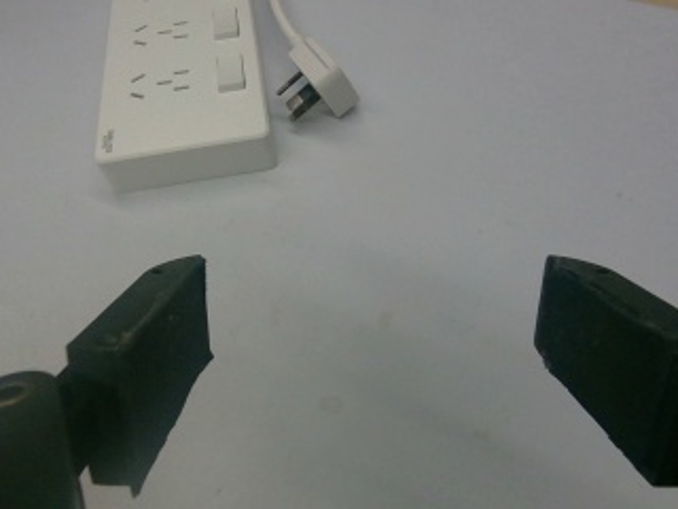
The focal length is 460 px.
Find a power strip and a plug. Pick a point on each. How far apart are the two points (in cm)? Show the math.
Power strip: at (185, 128), depth: about 22.7 cm
Plug: at (329, 88), depth: about 23.7 cm
Offset across the image: about 7.5 cm
Depth offset = 23.7 - 22.7 = 1.0 cm
Total distance = sqrt(offset across the image^2 + depth offset^2) = sqrt(7.5^2 + 1.0^2) = 7.6 cm
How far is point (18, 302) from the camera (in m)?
0.210
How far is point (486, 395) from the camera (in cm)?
18.1
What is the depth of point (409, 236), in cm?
21.9
